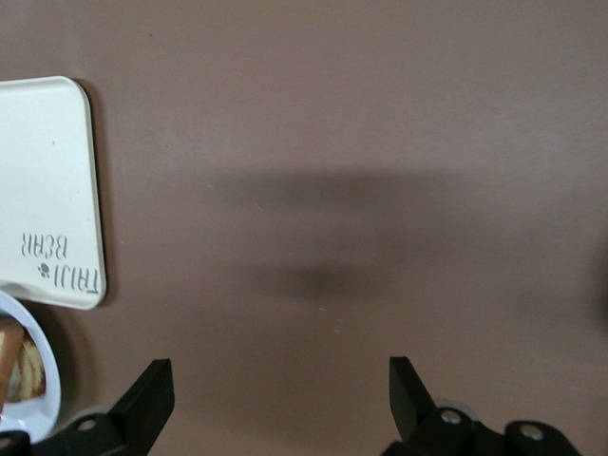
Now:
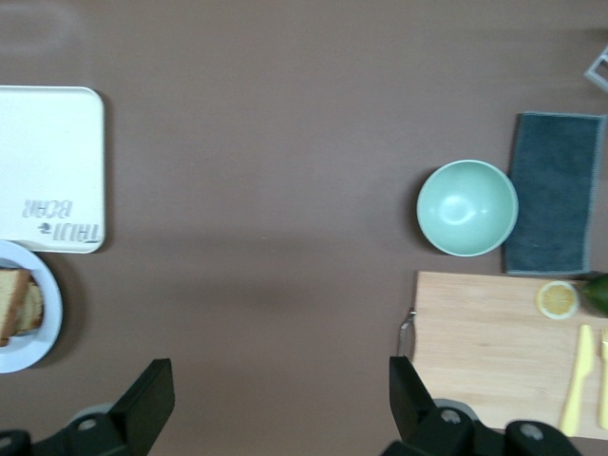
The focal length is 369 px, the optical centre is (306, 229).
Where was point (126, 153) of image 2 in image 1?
[123, 170]
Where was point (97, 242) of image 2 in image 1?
[98, 293]
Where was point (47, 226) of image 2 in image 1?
[46, 268]
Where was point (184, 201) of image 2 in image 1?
[201, 243]
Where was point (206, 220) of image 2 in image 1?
[233, 274]
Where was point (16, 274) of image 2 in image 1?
[5, 335]
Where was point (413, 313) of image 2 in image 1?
out of view
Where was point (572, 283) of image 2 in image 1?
out of view
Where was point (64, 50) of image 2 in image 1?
[37, 23]
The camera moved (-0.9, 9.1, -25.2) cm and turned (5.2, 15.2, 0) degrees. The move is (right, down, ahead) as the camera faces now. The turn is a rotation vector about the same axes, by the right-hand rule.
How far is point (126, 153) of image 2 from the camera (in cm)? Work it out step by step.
Same point in image 1: (123, 170)
Lens distortion: small
Corrected for the turn = (123, 170) rotated by (-5.2, -15.2, 0) degrees = (-18, 196)
Shift in x = -18 - 126 = -144 px
Pixels from centre = -18 - 306 = -324 px
Depth = (focal length * move right - pixels from centre * move ahead) / shift = (369 * (-0.9) - (-324) * (-25.2)) / (-144) = (-332.1 - 8164.8) / (-144) = -8496.9 / (-144) = 59.0 cm
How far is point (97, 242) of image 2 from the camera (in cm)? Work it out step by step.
Same point in image 1: (98, 293)
Lens distortion: small
Corrected for the turn = (98, 293) rotated by (-5.2, -15.2, 0) degrees = (-66, 347)
Shift in x = -66 - 97 = -163 px
Pixels from centre = -66 - 306 = -372 px
Depth = (focal length * move right - pixels from centre * move ahead) / shift = (369 * (-0.9) - (-372) * (-25.2)) / (-163) = (-332.1 - 9374.4) / (-163) = -9706.5 / (-163) = 59.5 cm
